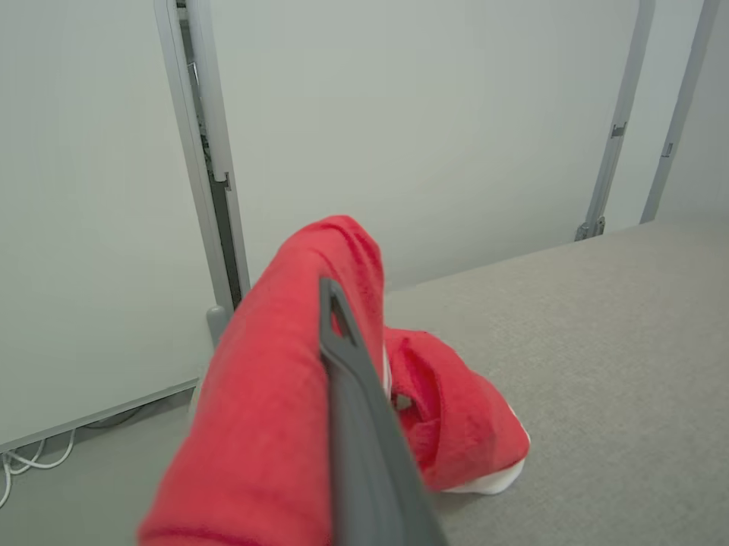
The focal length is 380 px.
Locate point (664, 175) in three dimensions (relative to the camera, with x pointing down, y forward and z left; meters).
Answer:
(-0.260, 1.058, -0.794)

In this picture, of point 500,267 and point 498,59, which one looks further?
point 498,59

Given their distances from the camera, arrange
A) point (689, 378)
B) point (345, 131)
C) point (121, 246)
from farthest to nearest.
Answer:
1. point (345, 131)
2. point (121, 246)
3. point (689, 378)

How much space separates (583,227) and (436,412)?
1.18 meters

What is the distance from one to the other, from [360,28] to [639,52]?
0.79 metres

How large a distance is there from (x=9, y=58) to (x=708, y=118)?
137.4 cm

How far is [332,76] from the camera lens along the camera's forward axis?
0.64 m

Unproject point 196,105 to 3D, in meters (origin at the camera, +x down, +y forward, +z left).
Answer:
(-0.273, 0.566, 0.272)

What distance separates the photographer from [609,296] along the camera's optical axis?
19.96 inches

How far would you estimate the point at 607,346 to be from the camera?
0.42 meters

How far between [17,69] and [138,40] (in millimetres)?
163

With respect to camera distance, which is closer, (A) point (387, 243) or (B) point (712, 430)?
(B) point (712, 430)

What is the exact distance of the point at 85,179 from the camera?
511 mm

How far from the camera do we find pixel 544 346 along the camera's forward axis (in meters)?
0.42

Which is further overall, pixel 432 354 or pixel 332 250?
pixel 432 354

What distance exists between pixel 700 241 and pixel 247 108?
792 mm

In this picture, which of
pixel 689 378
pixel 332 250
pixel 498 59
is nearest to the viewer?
pixel 332 250

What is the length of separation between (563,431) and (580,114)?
925mm

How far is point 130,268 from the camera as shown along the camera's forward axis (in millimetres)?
597

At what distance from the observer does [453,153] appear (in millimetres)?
843

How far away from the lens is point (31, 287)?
0.52 m

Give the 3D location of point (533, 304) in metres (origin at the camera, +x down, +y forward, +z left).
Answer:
(0.040, 0.494, -0.210)

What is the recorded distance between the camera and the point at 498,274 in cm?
58.3
